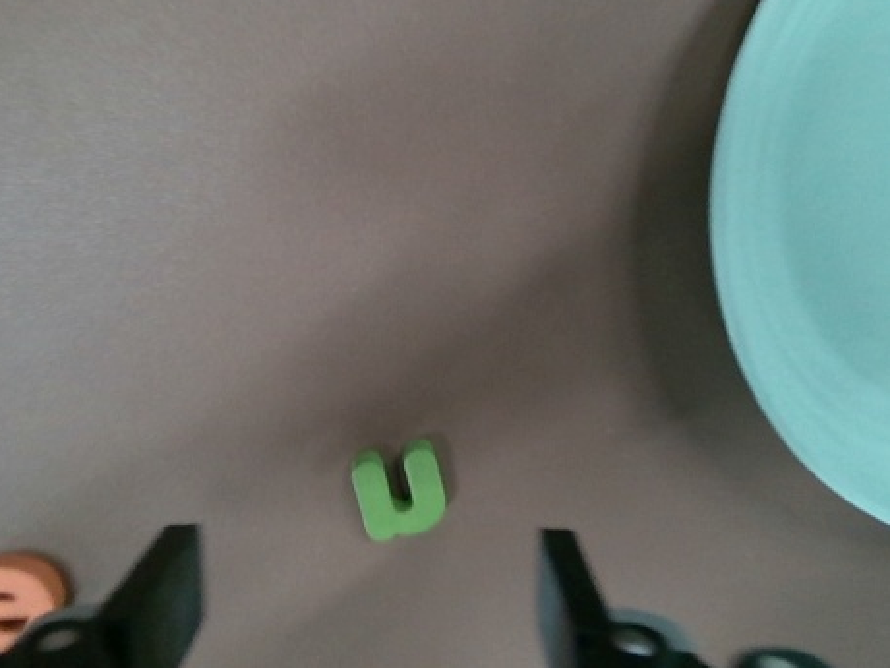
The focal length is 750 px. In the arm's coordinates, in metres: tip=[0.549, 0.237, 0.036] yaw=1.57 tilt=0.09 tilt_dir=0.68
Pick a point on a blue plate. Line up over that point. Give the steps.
Blue plate: pixel (877, 159)
Spot straight below the gripper: (375, 481)
Offset right in the picture ~ 0.133 m
Offset up in the picture ~ 0.084 m
Picture right, in the arm's axes = (cos(yaw), sin(yaw)) = (cos(1.57), sin(1.57)) = (0.001, 1.000)
Picture up, in the arm's axes = (-sin(yaw), cos(yaw)) = (-1.000, 0.001)
Move = offset right * picture right + offset up * picture up = 0.133 * (0.001, 1.000) + 0.084 * (-1.000, 0.001) = (-0.084, 0.133) m
Goal = tip + move = (0.549, 0.237) + (-0.084, 0.133) = (0.465, 0.370) m
Length of the move = sqrt((-0.084)**2 + 0.133**2) = 0.157 m
Lined up already (within 0.02 m)? 0.157 >= 0.02, so no
